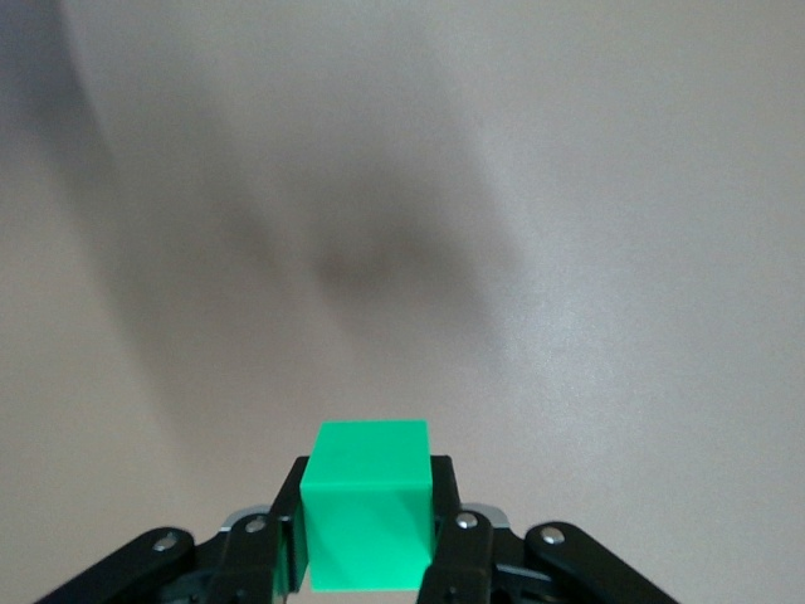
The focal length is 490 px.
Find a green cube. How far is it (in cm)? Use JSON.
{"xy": [367, 481], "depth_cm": 12.5}
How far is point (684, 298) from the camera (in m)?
0.288
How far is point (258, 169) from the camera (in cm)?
32.2
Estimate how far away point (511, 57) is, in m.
0.289
